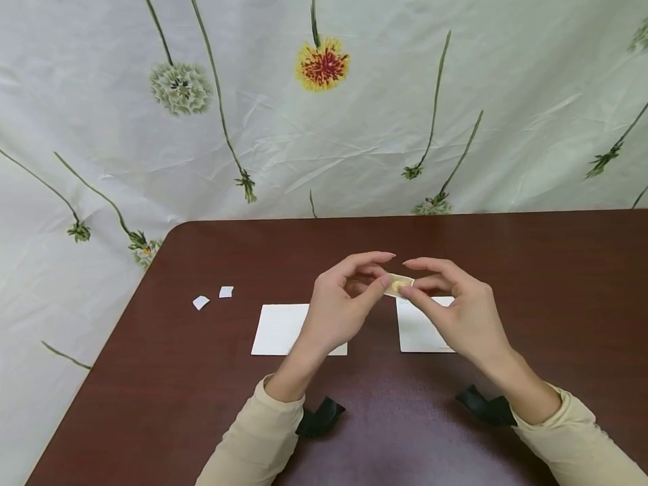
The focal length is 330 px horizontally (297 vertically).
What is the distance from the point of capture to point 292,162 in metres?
0.549

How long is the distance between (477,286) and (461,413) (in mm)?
228

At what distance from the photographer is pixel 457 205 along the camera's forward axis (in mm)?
637

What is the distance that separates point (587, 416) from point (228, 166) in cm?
60.3

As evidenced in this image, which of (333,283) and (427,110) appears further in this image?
(427,110)

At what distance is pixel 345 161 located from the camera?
20.85 inches

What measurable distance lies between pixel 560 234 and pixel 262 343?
2.032 ft

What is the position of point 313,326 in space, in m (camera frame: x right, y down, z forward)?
(-0.010, 0.088, 0.312)

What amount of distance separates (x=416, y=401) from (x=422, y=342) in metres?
0.087

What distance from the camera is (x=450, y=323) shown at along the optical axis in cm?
30.5

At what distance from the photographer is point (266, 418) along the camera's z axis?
30.7cm

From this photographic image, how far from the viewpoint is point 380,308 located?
52.7cm

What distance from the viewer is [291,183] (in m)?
0.595

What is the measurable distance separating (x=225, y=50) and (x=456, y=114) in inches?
12.28

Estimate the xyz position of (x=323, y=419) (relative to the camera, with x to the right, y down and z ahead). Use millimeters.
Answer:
(0, 207, 345)

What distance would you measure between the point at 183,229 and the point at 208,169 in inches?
8.09

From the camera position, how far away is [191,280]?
2.000 feet

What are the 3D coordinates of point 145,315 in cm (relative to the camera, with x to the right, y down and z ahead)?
(-29.8, 13.4, 56.3)

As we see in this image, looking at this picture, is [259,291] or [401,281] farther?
[259,291]

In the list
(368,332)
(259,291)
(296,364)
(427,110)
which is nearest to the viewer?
(296,364)

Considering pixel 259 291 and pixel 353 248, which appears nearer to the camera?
pixel 259 291

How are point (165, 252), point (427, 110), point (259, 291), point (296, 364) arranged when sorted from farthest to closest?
point (165, 252)
point (259, 291)
point (427, 110)
point (296, 364)

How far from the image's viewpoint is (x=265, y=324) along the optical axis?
52.5cm
